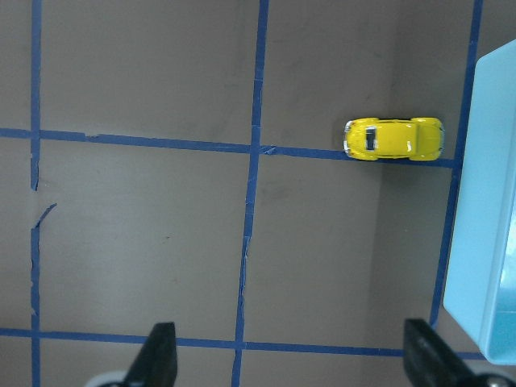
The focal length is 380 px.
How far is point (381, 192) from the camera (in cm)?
44.0
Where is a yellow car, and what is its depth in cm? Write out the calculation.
Position in the image: (372, 139)
Edges: (343, 139), (443, 139)
Size in the image = 443 - 343 = 100 px
Physical size ≈ 10.4 cm
Depth = focal length · physical size / size in the image = 380 · 10.4 / 100 = 39.5 cm
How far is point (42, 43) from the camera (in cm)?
40.5
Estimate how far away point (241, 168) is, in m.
0.431
